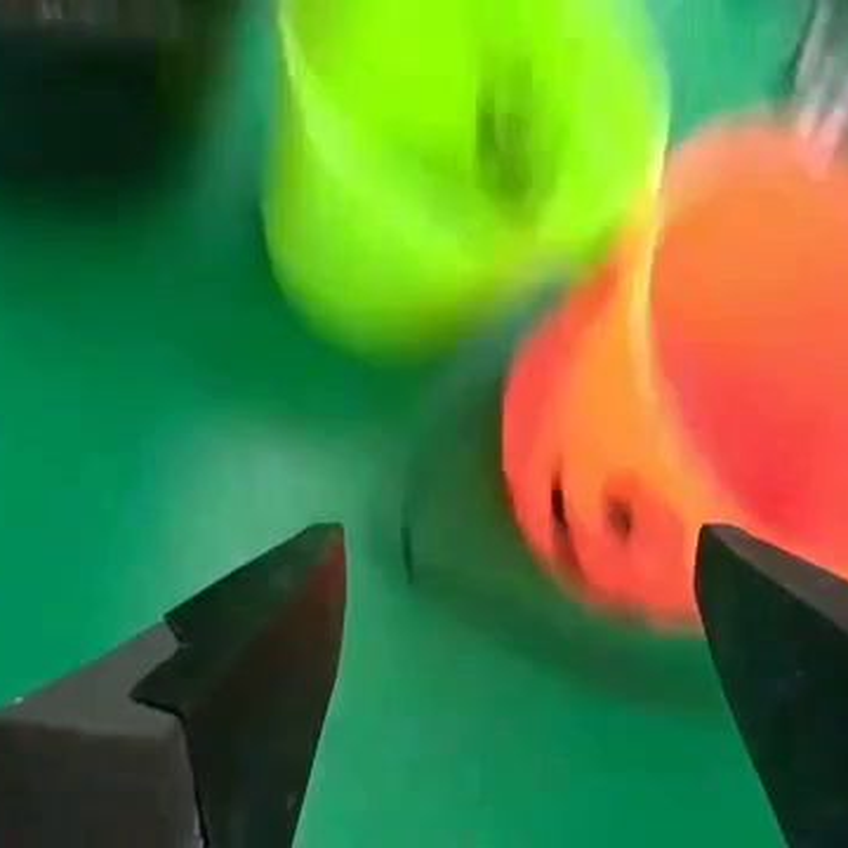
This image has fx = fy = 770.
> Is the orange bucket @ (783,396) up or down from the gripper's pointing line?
Move the gripper down.
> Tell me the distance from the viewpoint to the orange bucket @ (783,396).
I'd estimate 14.3 inches.
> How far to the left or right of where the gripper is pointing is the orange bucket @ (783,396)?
Around 5.6 inches right.
